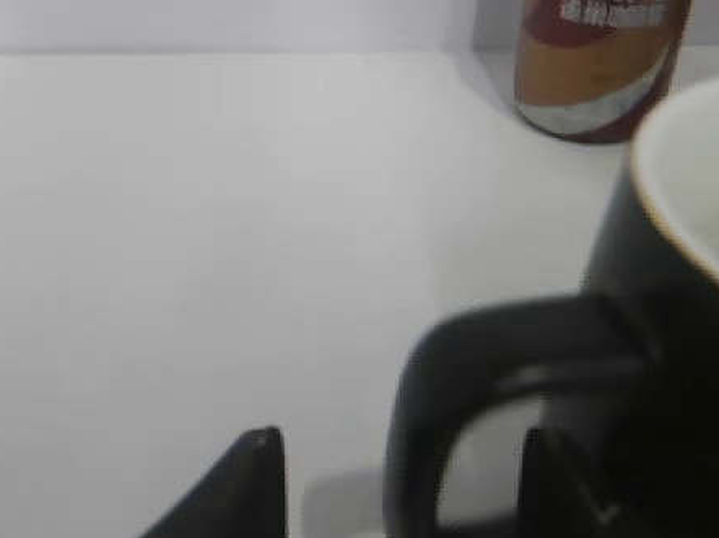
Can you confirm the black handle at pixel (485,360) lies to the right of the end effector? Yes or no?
Yes.
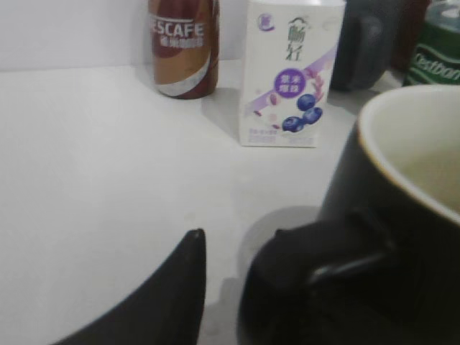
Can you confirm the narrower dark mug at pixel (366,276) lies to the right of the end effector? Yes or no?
Yes.
